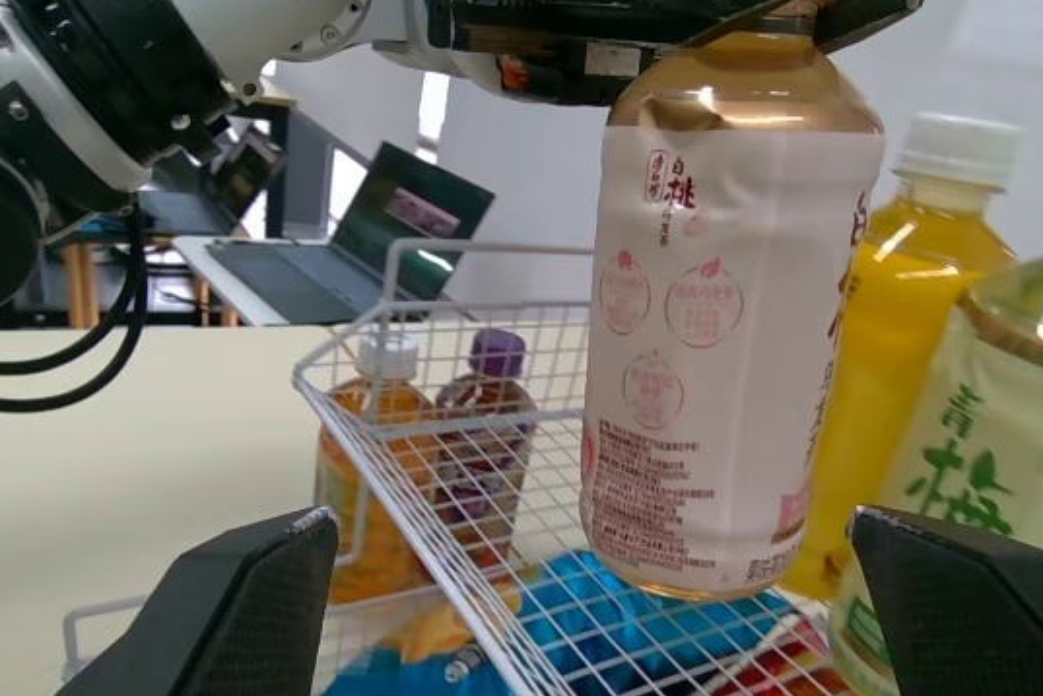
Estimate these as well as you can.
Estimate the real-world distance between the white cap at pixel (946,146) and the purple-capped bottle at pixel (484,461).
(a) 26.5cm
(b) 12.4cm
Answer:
a
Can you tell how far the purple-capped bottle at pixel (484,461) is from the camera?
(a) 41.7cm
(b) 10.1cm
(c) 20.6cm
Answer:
a
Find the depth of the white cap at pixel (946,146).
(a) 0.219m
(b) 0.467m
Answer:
a
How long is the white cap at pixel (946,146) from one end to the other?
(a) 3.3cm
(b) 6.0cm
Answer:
a
